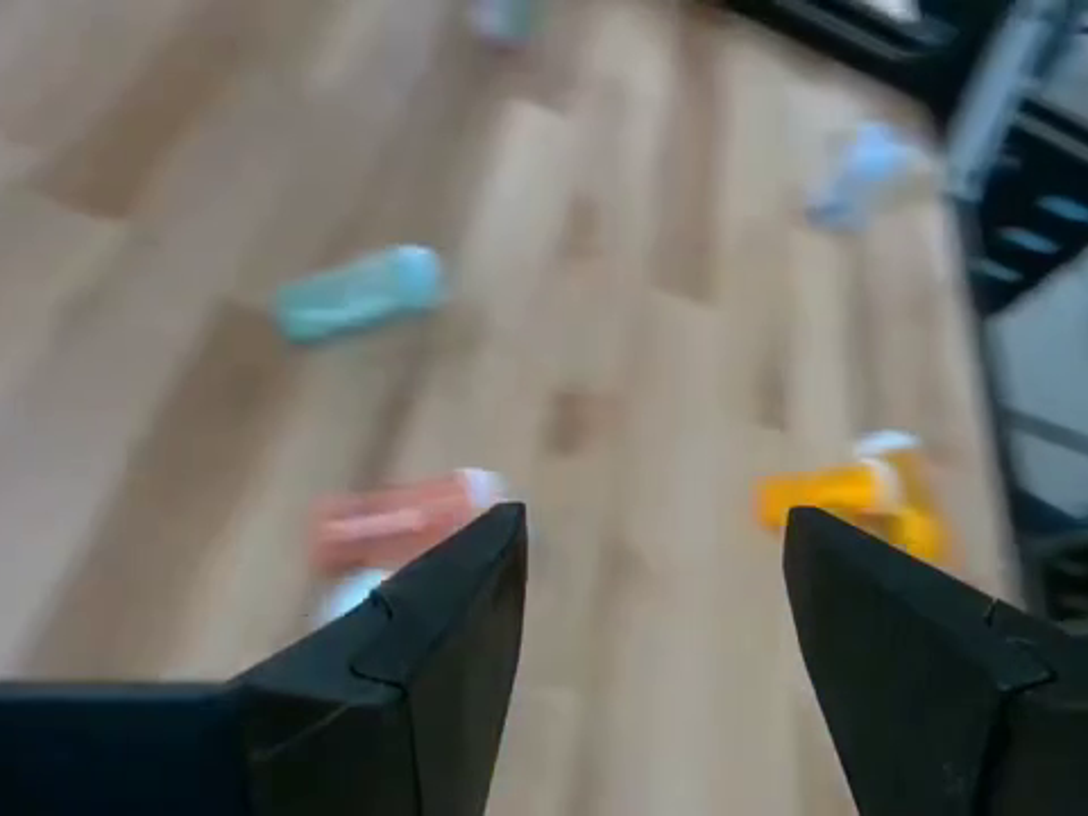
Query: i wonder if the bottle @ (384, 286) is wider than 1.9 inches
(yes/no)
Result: no
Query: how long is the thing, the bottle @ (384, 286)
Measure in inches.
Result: about 2.7 inches
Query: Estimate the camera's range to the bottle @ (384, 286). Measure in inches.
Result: about 12.0 inches
